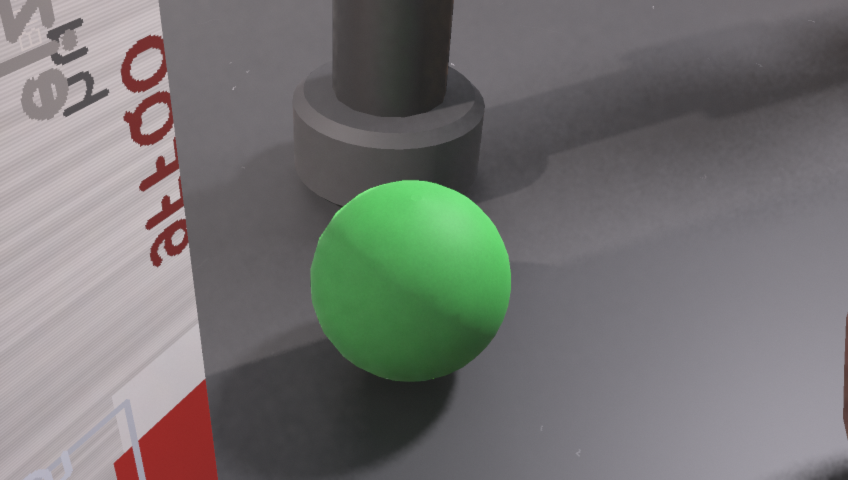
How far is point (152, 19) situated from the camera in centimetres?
14.3

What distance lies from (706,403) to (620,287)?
0.05 metres

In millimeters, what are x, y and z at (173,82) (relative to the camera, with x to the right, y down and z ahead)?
(-112, -71, 397)

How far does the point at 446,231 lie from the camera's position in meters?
0.23

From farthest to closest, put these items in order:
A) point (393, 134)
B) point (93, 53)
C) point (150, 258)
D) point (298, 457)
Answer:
point (393, 134) > point (298, 457) > point (150, 258) > point (93, 53)

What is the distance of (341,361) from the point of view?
26.4cm

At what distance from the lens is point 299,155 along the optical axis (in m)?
0.33

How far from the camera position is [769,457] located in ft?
0.80

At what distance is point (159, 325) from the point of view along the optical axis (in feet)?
0.57

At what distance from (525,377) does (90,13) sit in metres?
0.17

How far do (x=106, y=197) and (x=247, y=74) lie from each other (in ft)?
0.89

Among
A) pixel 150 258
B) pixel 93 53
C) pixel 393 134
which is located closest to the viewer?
pixel 93 53

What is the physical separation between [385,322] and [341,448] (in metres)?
0.04

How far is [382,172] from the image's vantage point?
309mm

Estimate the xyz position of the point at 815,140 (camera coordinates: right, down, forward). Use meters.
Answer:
(0.172, -0.044, 0.390)

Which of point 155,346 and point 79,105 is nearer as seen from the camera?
point 79,105

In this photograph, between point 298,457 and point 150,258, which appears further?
point 298,457

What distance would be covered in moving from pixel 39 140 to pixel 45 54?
0.042 feet

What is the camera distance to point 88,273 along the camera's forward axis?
150mm

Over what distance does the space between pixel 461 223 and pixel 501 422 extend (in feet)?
0.19

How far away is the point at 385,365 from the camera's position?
0.23 meters

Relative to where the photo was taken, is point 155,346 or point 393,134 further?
point 393,134

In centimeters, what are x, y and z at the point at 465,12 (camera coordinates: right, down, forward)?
(2.3, -12.3, 48.0)
